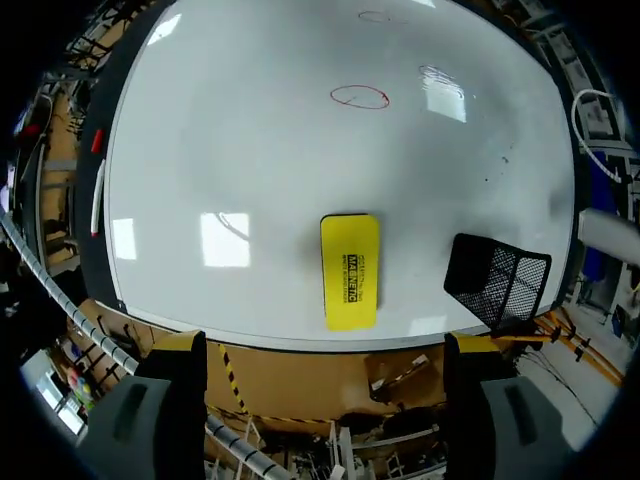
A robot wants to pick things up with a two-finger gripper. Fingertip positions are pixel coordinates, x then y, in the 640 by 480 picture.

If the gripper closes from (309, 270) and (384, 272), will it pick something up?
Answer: Yes

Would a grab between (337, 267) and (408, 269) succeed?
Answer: No

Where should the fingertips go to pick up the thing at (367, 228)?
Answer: [[311, 274], [382, 269]]

